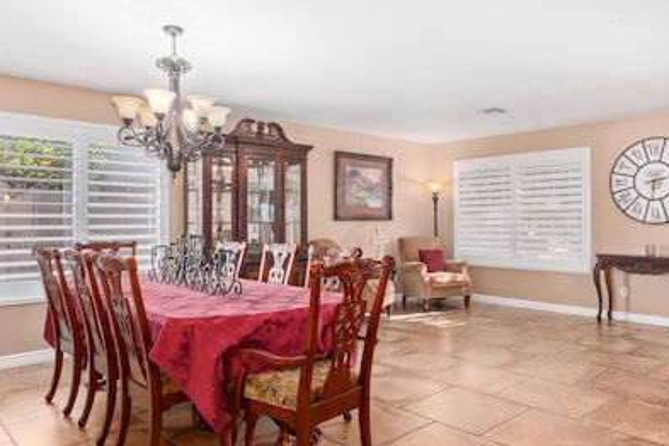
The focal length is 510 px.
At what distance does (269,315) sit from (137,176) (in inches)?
127

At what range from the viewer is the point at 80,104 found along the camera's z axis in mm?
4905

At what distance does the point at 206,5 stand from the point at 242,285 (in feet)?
5.71

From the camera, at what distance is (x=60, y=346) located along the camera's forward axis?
362cm

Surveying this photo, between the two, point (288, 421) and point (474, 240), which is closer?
point (288, 421)

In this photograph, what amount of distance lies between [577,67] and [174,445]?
389 cm

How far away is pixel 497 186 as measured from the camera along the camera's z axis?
7234mm

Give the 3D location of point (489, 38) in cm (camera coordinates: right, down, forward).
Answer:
(106, -126, 339)

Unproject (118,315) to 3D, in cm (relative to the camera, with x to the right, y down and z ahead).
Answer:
(-104, 45, 261)

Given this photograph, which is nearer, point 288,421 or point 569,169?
point 288,421

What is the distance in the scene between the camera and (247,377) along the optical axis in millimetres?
2401

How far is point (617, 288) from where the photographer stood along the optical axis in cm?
601

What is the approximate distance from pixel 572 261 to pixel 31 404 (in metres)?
5.83

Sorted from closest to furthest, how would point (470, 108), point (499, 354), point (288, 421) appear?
point (288, 421)
point (499, 354)
point (470, 108)

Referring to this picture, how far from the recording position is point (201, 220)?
17.6 feet

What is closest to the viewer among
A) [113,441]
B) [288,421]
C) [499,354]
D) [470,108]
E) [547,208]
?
[288,421]

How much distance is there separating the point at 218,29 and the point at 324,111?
248cm

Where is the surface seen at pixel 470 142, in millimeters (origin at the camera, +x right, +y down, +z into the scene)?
(2094, -1237, 7636)

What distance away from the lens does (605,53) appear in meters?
3.61

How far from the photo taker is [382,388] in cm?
373

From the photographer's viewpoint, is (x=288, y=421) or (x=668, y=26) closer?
(x=288, y=421)

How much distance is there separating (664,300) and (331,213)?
4.14 m

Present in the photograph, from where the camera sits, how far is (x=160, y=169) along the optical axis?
17.2ft
